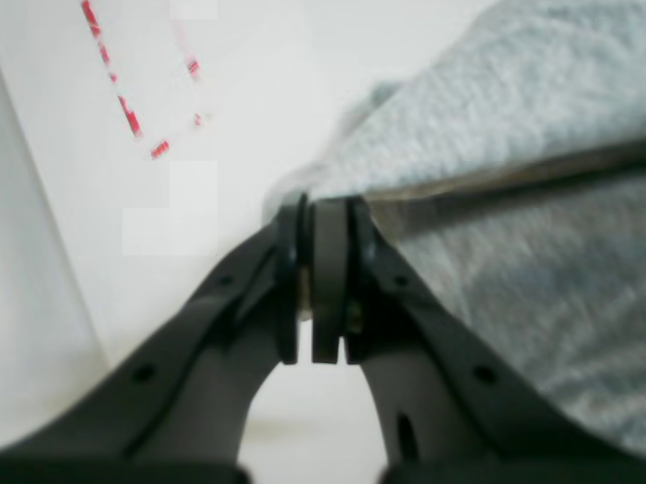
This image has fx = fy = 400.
Judging by depth only, is the point at (452, 357) nearer to the viewer than the point at (117, 296)?
yes
Which lies at the greater depth: the point at (597, 418) or the point at (123, 152)?
the point at (123, 152)
Taking 0.1 meters as the threshold, is the point at (612, 168) beyond it from the camera?
yes
How far is the point at (114, 80) from where the picture was taken, in m? A rough figure will do.
0.32 meters
Along the viewing direction, how far away is the point at (89, 57), in m? A rough figure will do.
0.33 meters
What is the direct line distance between the point at (114, 80) and the point at (597, 418), in m? A rough figure will do.
0.38 meters
how far is it the point at (89, 57) to the point at (452, 357)
Report lengths in m. A rough figure will do.
0.38 meters
